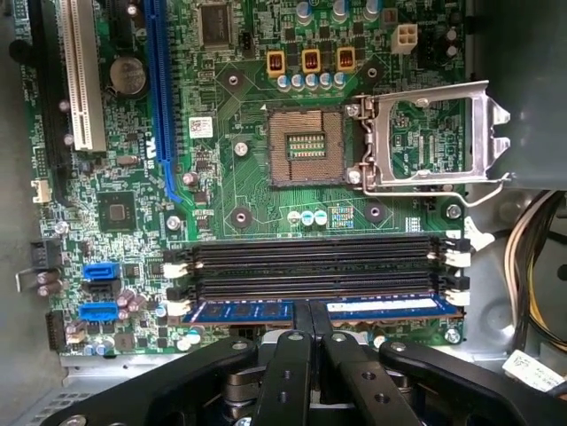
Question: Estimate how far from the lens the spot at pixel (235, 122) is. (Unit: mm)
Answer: 193 millimetres

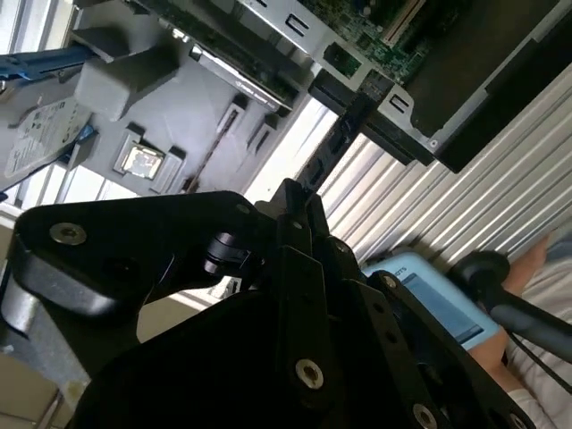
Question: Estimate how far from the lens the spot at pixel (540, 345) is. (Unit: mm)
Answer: 407 millimetres

